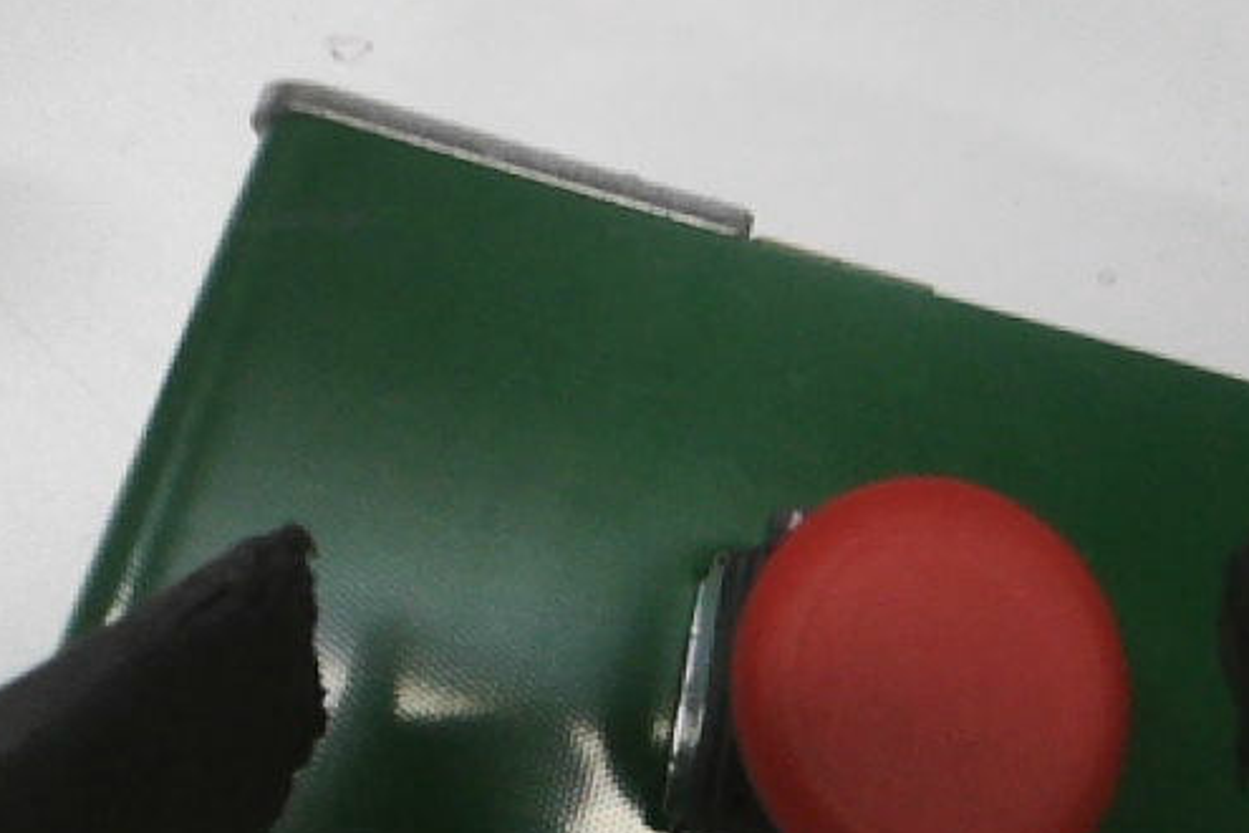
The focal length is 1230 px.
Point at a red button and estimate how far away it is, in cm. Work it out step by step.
Pixel: (932, 680)
Edges: (732, 678), (1127, 711)
Size in the image = √((1127 − 732)² + (711 − 678)²) = 396 px
Real size ≈ 3.7 cm
Depth = focal length × real size ÷ size in the image = 1230 × 3.7 ÷ 396 = 11.5 cm
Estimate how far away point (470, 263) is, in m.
0.191
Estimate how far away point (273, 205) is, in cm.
18.9
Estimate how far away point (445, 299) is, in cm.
18.9
